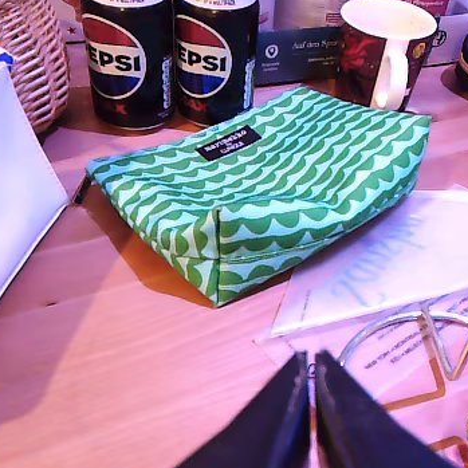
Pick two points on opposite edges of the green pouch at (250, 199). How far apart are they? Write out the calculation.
Real size ≈ 21.1 cm
Endpoints: (140, 238), (426, 137)
Apparent size = sqrt((426 - 140)^2 + (238 - 137)^2) = 303 px
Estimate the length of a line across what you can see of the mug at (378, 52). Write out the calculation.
Real size ≈ 7.0 cm
Endpoints: (342, 50), (425, 56)
Apparent size = sqrt((425 - 342)^2 + (56 - 50)^2) = 83 px
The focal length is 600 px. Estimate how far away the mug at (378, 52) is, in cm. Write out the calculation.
Distance = focal length * real size / apparent size = 600 * 7.0 / 83 = 50.6 cm
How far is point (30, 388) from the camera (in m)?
0.315
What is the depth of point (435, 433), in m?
0.319
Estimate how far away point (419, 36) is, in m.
0.501
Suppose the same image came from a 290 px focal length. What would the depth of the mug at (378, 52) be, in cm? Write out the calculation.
Distance = focal length * real size / apparent size = 290 * 7.0 / 83 = 24.5 cm
